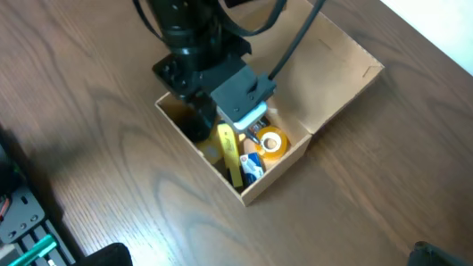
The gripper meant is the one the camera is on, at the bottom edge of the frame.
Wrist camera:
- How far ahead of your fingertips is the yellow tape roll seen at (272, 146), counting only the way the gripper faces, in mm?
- 388 millimetres or so.
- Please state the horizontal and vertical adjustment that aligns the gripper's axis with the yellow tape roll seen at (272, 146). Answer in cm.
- Move 1.0 centimetres right and 11.5 centimetres down.
